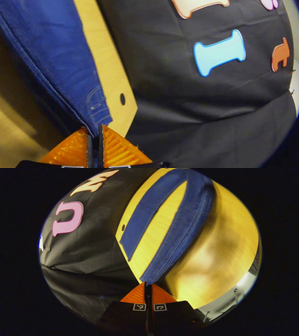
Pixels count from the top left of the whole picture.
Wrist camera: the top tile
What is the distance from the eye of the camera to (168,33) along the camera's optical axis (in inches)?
22.42

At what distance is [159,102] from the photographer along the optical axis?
797mm

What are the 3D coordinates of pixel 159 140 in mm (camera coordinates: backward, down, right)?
(-824, 389, 88)

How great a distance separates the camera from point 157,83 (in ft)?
2.35

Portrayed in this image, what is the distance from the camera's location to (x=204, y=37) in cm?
56.4

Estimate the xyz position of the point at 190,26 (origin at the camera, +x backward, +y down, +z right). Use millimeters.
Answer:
(-541, -259, 192)

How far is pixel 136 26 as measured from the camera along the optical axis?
0.57 m

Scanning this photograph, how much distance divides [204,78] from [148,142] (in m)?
0.52

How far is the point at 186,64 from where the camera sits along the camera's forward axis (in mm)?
637

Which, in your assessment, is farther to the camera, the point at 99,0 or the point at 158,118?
the point at 158,118

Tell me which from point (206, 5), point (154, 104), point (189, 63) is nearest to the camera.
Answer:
point (206, 5)

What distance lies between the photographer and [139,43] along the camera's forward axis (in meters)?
0.61

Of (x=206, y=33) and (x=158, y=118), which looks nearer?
(x=206, y=33)

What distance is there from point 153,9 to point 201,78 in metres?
0.41

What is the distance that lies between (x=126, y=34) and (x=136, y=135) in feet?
2.29

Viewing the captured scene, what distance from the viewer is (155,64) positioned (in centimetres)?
65.7

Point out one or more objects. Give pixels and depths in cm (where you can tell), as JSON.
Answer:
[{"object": "black cloth wall", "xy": [189, 80], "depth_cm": 67.9}, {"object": "jeans", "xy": [48, 31]}]

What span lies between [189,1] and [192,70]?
34.3 centimetres
